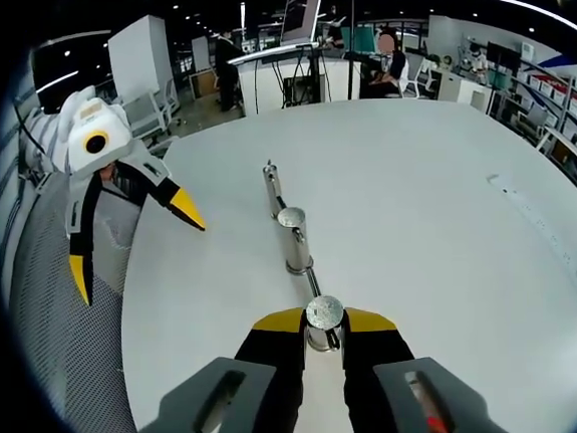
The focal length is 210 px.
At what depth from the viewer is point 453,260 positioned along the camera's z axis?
0.167m

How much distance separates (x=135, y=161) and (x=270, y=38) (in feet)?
16.411

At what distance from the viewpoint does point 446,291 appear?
0.147 metres

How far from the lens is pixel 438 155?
0.306 metres

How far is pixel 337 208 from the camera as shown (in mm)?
241

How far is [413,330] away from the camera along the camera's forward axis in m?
0.133

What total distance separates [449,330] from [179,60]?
18.734 feet

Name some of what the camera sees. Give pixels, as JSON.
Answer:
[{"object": "monitor", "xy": [306, 9]}]

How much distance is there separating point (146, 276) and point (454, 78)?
12.065ft

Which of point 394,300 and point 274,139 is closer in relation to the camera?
point 394,300

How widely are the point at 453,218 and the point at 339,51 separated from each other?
2490 mm

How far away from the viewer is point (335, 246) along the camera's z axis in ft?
0.672

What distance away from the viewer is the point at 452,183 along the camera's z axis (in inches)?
9.82

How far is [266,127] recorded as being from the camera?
0.445 metres

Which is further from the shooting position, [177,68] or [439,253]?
[177,68]

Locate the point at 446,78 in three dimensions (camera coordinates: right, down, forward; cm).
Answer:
(228.9, -211.2, 201.5)

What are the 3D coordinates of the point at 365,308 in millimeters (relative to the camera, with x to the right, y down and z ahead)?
(62, 77, 156)

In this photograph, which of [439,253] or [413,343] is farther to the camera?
[439,253]
